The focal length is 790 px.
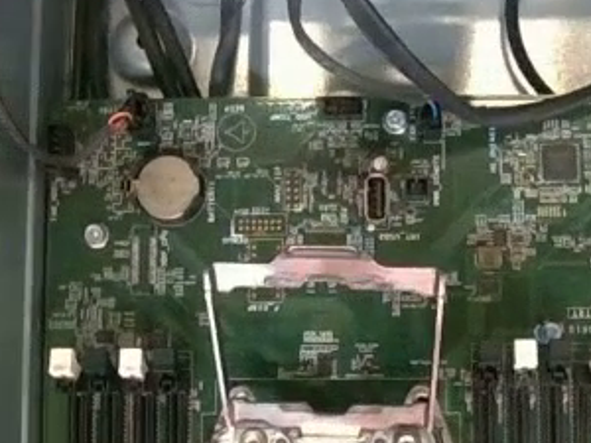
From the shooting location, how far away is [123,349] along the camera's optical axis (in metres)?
0.229

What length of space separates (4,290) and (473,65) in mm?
164

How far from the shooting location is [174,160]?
0.818ft

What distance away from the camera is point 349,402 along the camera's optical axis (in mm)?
237

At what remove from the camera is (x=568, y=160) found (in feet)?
0.791

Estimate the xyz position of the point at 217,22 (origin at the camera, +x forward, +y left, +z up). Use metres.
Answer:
(0.281, 0.026, 0.068)

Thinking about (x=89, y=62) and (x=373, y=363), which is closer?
(x=373, y=363)

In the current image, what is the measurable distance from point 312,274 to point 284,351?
0.083 ft

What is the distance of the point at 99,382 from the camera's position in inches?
9.28

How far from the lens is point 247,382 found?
0.241 m

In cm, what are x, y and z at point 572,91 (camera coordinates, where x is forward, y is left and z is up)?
(23.7, -8.5, 4.0)

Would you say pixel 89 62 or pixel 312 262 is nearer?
pixel 312 262

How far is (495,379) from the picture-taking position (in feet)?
0.746

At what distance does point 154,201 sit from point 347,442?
0.309 ft

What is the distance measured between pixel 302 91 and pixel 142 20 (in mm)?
57

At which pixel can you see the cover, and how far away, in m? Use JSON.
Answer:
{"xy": [326, 266], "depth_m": 0.242}

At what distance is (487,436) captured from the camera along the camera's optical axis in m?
0.227

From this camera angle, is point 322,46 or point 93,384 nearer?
point 93,384
